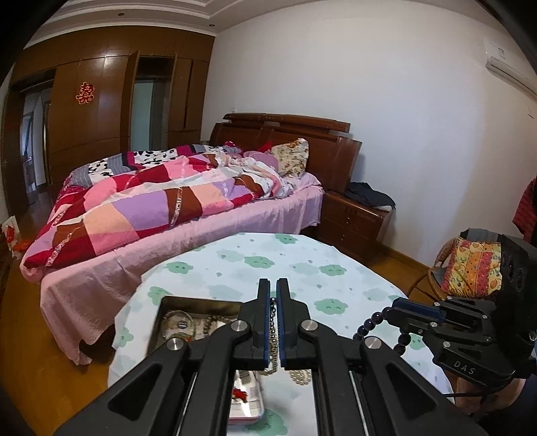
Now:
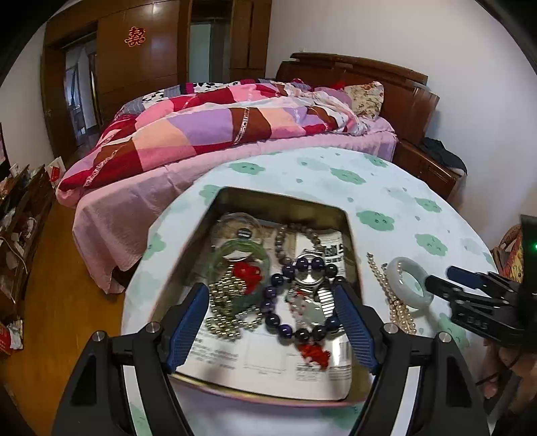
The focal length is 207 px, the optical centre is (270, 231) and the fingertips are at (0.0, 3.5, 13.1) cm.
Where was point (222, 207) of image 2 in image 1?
[165, 307]
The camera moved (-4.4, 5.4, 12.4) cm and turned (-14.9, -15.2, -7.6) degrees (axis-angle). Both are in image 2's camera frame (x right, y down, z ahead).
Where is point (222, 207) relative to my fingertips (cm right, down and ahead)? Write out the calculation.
In image 1: (165, 307)
Lens distortion: too large to triangulate
Depth ~ 24.2 cm
Right of the camera = (x - centre x) * depth / focal length = (222 - 270) * 24.2 / 207 = -5.6 cm
Down from the camera = (y - centre y) * depth / focal length = (207 - 231) * 24.2 / 207 = -2.8 cm
Offset = (right, down, depth) - fingertips = (-5.6, -2.8, 24.2) - (0.0, 3.5, 13.1) = (-5.6, -6.3, 11.1) cm
Between the fingers? no
